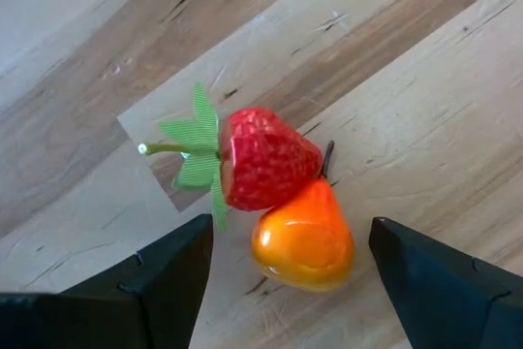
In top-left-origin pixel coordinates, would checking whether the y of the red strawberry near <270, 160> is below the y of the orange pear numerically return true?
Yes.
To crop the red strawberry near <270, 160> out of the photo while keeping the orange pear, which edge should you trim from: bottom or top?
Top.
